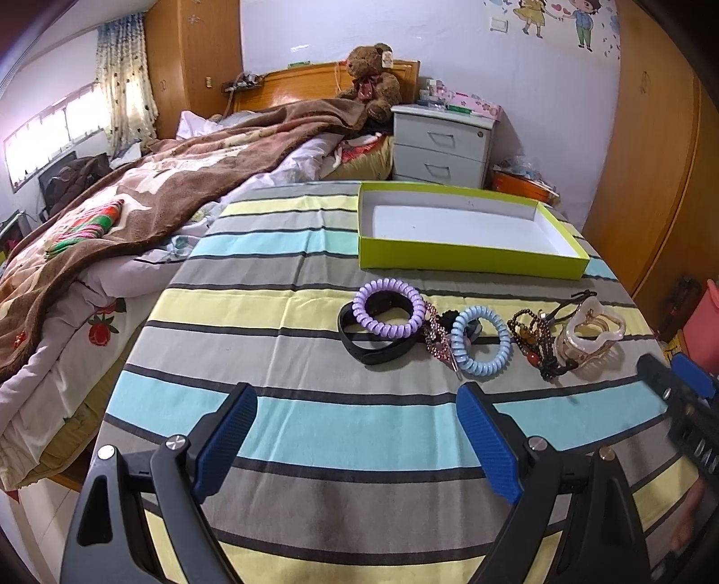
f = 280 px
Prompt: In this photo, does the surface at (409, 169) lie less than 60 centimeters from the point the shot was taken from?
Response: No

Prompt: In this photo, does the surface at (210, 451) lie less than 10 centimeters from the point the shot was taken from?
Response: Yes

Prompt: In this photo, does the surface at (193, 143) lie less than 60 centimeters from the point the shot was taken from?
Response: No

